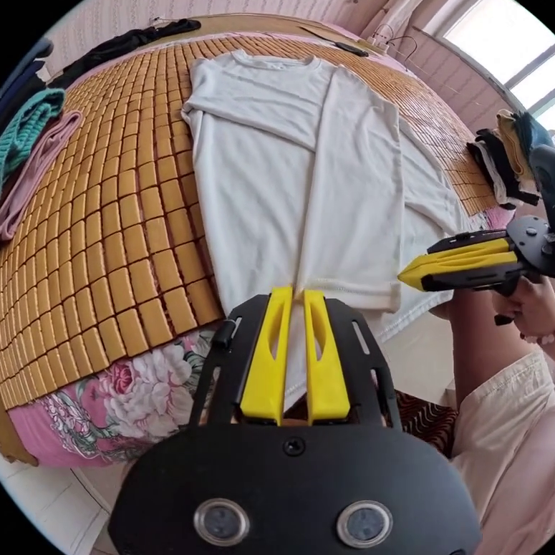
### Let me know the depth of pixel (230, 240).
Approximately 0.191 m.

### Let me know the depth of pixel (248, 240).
Approximately 0.196 m.

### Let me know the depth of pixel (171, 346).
Approximately 0.165 m.

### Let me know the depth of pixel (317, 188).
Approximately 0.231 m.

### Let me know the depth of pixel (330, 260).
Approximately 0.210 m.

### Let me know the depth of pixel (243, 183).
Approximately 0.212 m.

